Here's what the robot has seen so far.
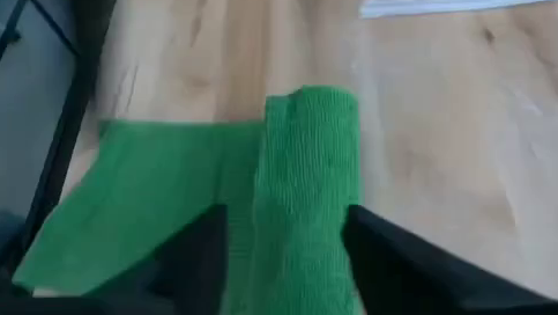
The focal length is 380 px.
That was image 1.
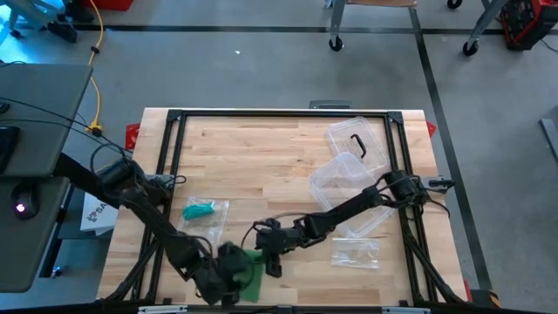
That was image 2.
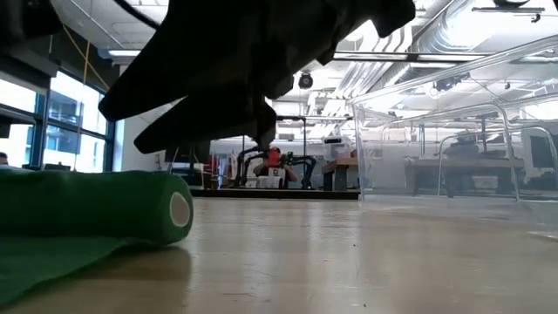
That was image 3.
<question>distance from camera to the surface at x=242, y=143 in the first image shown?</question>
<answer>approx. 19.9 centimeters</answer>
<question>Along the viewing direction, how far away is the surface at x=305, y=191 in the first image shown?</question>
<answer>approx. 16.8 centimeters</answer>
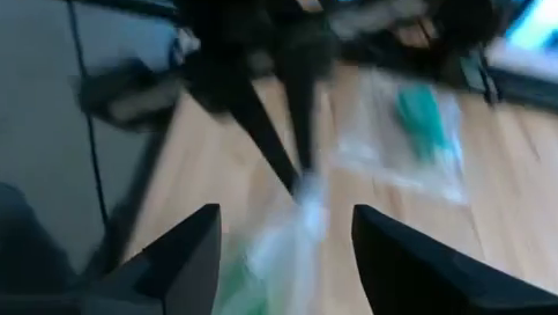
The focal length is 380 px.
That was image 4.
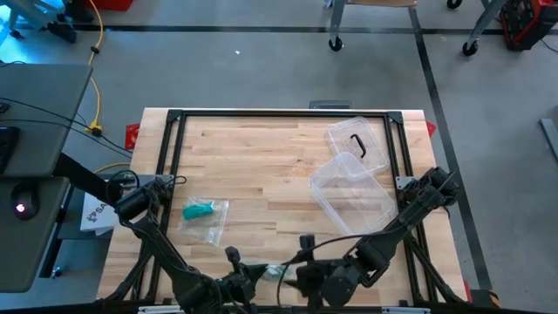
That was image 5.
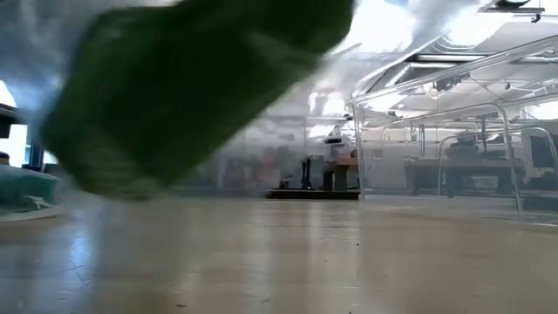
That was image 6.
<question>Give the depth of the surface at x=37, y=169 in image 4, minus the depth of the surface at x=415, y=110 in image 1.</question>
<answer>95.0 centimeters</answer>
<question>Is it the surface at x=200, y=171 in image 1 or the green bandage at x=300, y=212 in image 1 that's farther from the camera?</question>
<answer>the surface at x=200, y=171 in image 1</answer>
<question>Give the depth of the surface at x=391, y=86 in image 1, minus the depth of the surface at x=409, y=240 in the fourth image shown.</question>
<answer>11.1 centimeters</answer>
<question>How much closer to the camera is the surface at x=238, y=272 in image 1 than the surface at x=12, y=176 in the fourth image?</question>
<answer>92.8 centimeters</answer>
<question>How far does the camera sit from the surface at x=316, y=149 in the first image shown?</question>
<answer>approx. 17.7 centimeters</answer>
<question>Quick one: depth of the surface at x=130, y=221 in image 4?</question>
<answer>approx. 34.2 centimeters</answer>
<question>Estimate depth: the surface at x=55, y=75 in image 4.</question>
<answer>approx. 138.6 centimeters</answer>
